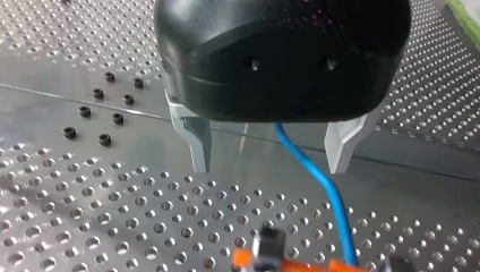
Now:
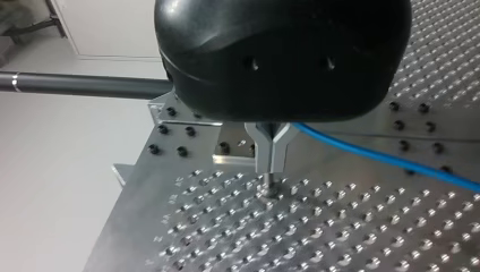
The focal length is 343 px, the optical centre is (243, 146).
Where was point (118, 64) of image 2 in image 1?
out of view
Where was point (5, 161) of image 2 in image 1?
out of view
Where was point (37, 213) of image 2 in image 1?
out of view
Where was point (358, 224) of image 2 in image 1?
out of view
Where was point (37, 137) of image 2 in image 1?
out of view
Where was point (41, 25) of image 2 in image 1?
out of view
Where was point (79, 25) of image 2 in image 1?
out of view
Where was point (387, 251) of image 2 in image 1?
out of view
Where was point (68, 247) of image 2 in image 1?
out of view
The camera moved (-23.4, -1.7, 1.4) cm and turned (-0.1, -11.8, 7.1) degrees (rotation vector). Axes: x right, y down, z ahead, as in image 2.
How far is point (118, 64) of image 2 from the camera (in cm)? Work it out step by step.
Match in image 1: out of view, so can't triangulate
Depth by eye ≈ 174.5 cm
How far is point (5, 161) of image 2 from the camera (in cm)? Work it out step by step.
Match in image 1: out of view, so can't triangulate
Depth by eye ≈ 134.8 cm
